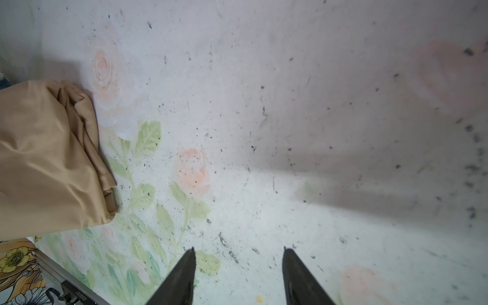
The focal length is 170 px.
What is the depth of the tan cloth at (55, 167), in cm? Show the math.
True span ≈ 17.9 cm
Opposite edges: (53, 80), (58, 231)
Span in the image = √((58 - 53)² + (231 - 80)²) = 151 px
Distance = focal length × true span / span in the image = 170 × 17.9 / 151 = 20.2 cm
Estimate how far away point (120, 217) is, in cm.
24.2
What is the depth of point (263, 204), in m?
0.14
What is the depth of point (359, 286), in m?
0.12
